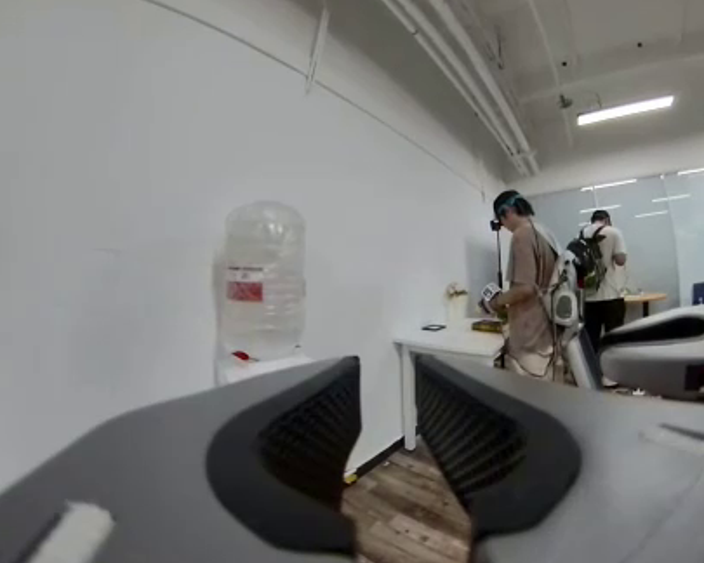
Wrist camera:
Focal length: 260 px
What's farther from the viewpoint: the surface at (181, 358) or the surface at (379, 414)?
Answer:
surface at (379, 414)
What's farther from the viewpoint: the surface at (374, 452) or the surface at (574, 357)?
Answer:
surface at (374, 452)
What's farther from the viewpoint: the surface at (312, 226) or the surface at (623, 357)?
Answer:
surface at (312, 226)
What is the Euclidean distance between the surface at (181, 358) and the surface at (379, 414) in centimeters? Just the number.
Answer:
107.9
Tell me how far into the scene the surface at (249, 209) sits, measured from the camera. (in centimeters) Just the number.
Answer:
72.6
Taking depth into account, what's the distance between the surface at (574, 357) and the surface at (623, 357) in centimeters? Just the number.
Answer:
124.2
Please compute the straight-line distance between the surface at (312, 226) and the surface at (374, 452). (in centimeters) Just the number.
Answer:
129.5
